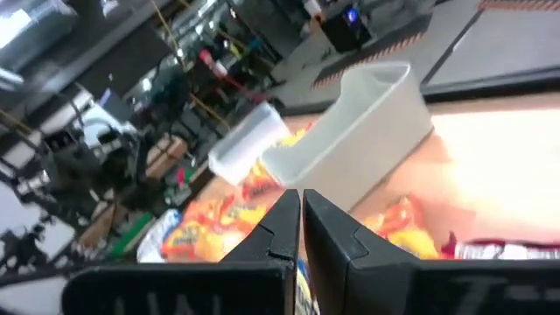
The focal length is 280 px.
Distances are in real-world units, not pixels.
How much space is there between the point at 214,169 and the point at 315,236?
0.53 metres

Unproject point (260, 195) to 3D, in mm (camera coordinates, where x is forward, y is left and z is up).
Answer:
(481, 32, -64)

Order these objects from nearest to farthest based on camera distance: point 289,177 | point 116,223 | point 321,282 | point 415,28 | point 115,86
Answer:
point 321,282 < point 289,177 < point 116,223 < point 415,28 < point 115,86

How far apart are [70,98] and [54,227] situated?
10.217 feet

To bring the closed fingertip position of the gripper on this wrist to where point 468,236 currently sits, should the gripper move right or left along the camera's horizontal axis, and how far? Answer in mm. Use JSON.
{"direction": "right", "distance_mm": 130}

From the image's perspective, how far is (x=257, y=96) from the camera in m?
4.96

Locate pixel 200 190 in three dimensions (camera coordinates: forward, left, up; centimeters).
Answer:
(73.9, 20.2, -8.5)

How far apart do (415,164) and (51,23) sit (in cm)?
504.7

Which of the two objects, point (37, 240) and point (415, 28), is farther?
point (415, 28)

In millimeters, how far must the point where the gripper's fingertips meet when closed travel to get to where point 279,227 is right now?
37

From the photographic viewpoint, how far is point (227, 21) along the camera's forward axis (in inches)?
193.77

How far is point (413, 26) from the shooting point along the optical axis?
9.205ft

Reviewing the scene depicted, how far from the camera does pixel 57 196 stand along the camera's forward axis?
49.5 cm

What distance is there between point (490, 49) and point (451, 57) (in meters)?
0.26

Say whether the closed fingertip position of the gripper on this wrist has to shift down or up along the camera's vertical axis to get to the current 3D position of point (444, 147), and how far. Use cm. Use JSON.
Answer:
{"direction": "up", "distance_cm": 2.9}

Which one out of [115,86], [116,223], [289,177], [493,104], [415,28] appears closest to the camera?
[493,104]

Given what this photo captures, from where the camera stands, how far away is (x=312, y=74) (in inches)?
152.65

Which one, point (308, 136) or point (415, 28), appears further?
point (415, 28)

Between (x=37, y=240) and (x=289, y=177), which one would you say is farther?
(x=37, y=240)

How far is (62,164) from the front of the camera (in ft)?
1.52

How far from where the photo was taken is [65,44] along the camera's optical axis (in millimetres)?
4113

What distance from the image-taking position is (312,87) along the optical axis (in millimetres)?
3548

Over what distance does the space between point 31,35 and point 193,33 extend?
7.080 feet

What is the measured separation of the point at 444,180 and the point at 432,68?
6.955 feet

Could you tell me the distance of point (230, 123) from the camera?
4939mm

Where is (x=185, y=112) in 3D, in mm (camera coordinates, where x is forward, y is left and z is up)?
(4868, 1602, 767)

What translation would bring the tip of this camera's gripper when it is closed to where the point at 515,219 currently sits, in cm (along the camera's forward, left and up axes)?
(8.8, -15.5, -2.5)
